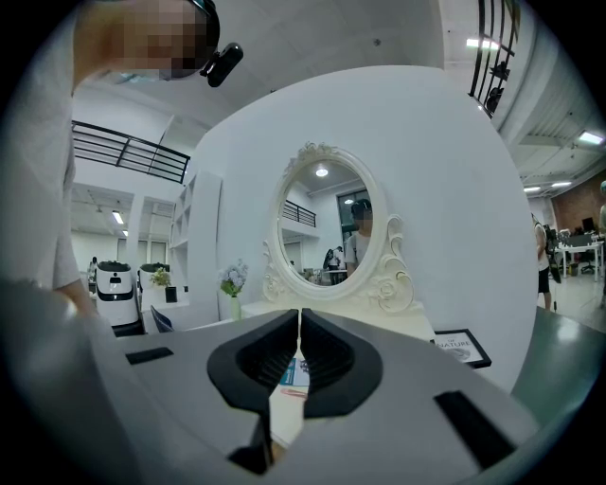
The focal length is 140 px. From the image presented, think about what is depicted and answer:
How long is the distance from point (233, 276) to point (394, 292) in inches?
26.16

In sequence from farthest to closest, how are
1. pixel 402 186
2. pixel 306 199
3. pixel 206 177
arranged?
1. pixel 206 177
2. pixel 306 199
3. pixel 402 186

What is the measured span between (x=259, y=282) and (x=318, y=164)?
0.70m

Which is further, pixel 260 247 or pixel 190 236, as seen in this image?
pixel 190 236

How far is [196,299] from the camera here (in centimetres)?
92.5

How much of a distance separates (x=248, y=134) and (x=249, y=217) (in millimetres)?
864

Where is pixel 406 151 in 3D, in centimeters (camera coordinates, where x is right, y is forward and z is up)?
(39.4, 42.8, 34.5)

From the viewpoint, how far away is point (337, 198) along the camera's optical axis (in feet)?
1.90

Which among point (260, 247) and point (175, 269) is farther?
point (175, 269)

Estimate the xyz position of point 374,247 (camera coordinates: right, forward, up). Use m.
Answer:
(0.235, 0.449, -0.023)

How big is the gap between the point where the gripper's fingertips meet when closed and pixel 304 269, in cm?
53.5

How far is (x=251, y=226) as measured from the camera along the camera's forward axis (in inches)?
34.65

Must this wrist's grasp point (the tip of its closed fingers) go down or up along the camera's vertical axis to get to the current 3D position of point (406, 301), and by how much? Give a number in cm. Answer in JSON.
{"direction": "down", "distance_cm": 13.8}

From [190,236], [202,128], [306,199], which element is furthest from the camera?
[202,128]

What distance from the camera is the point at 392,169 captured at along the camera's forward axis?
45.2 centimetres

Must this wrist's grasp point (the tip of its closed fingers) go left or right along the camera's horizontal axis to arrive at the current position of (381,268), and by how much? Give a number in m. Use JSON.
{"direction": "right", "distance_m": 0.259}

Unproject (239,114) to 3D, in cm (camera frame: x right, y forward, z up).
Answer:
(-84.3, 140.8, 164.6)

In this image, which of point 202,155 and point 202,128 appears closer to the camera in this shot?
point 202,155

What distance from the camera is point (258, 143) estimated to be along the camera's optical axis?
3.173 ft

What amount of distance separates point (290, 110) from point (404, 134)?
2.671 feet

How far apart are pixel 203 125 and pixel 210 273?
4257mm

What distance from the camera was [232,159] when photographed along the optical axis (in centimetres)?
119.7

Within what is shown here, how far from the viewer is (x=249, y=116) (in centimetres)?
119.6

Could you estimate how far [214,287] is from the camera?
41.82 inches

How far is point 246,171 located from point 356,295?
1093mm

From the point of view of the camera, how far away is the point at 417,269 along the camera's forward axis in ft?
1.26

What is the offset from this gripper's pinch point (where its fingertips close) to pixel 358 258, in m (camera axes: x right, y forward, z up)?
(0.207, 0.399, -0.011)
